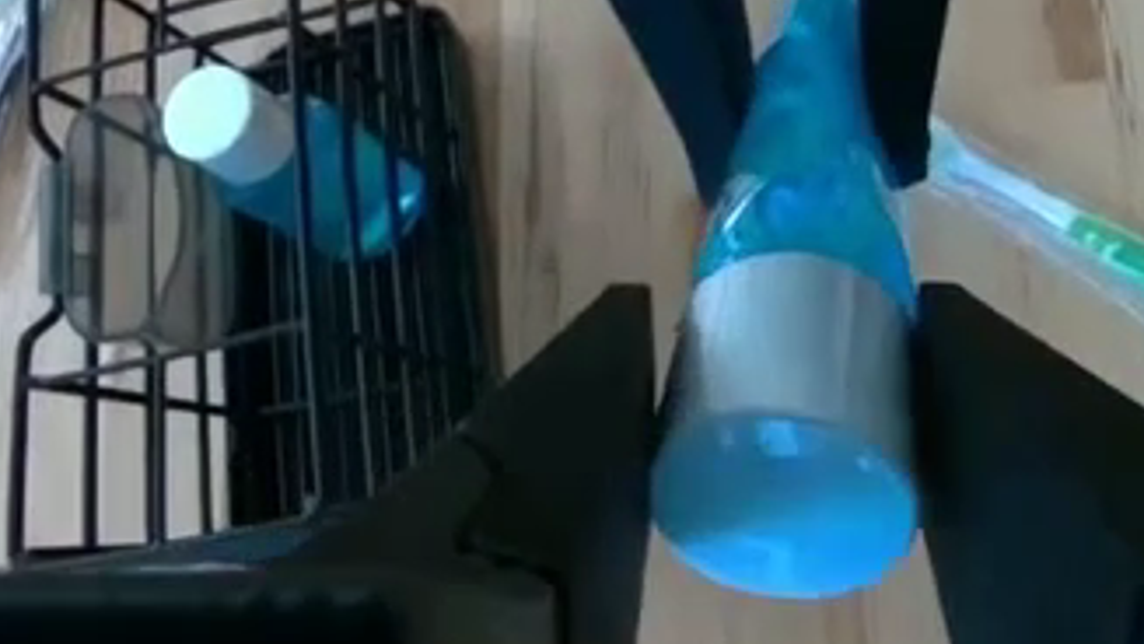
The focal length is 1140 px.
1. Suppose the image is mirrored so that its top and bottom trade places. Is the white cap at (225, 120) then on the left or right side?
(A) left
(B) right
(A)
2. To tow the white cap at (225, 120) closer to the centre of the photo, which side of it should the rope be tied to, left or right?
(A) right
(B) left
(A)
